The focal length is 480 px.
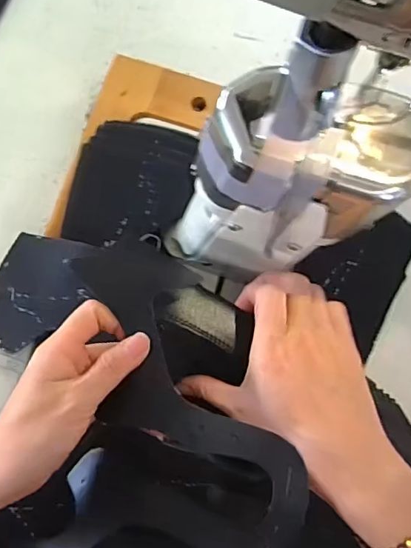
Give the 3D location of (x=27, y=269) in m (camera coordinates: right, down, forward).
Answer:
(-0.141, -0.003, 0.353)

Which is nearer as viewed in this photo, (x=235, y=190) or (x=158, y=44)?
(x=235, y=190)

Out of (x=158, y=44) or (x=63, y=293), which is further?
(x=158, y=44)

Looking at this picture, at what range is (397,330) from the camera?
415 mm

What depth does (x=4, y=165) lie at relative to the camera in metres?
0.40

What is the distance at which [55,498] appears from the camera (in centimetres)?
30.0

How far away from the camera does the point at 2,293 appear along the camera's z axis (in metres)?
0.35

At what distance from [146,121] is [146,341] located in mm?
217

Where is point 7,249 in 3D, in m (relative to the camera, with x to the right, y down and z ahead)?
(-0.163, -0.021, 0.366)

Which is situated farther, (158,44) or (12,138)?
(158,44)

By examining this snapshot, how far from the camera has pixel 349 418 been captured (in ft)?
0.92

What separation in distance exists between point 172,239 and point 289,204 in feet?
0.47

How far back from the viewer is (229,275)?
1.251 feet

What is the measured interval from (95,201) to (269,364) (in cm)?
18.3

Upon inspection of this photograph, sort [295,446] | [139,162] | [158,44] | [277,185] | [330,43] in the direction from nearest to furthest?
[330,43] < [277,185] < [295,446] < [139,162] < [158,44]

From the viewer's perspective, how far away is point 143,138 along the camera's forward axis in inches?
15.62

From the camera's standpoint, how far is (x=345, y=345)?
30.5cm

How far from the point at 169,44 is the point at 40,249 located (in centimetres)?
25.0

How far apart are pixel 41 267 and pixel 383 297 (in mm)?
272

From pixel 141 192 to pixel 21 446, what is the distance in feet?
0.69

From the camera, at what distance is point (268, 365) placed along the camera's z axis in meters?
0.29

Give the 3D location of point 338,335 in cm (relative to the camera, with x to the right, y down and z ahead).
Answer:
(7.5, 3.8, 30.8)

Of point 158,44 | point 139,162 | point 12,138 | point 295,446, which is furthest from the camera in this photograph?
point 158,44
